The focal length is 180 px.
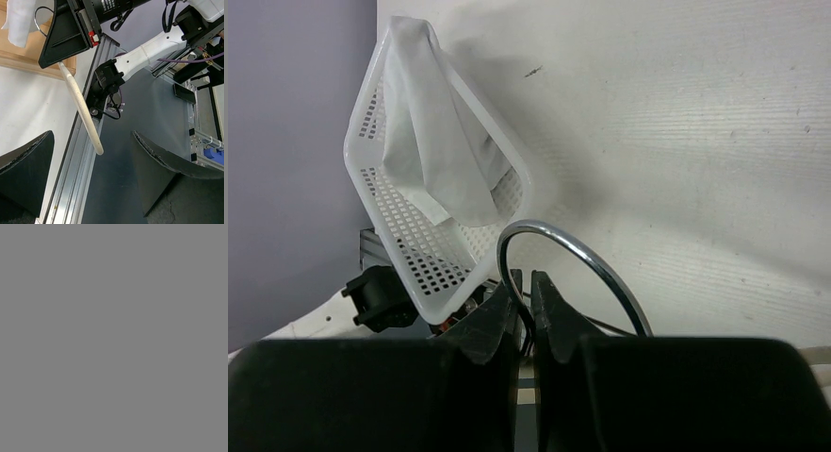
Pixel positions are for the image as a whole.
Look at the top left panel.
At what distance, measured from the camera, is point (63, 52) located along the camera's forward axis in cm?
26.3

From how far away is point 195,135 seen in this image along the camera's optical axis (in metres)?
0.823

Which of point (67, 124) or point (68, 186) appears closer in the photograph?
point (68, 186)

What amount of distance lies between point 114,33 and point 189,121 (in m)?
0.527

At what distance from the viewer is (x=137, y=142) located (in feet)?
0.412

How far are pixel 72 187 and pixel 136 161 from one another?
1.357ft

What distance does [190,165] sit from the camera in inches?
3.19

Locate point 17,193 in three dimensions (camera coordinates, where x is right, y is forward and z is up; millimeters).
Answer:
(-44, 80, -38)

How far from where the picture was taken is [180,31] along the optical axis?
48.5cm

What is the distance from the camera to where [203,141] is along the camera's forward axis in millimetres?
846

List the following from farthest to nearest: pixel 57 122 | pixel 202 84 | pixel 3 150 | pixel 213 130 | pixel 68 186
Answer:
pixel 213 130 → pixel 202 84 → pixel 57 122 → pixel 68 186 → pixel 3 150

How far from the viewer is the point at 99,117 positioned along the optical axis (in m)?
0.611

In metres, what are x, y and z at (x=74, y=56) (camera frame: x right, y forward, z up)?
(-0.124, 0.604, 0.184)

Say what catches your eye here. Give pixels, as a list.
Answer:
- hanger [81, 111]

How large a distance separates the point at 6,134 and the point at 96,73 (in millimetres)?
301

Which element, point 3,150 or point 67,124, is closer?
point 3,150

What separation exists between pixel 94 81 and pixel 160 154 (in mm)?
594

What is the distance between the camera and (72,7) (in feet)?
0.762
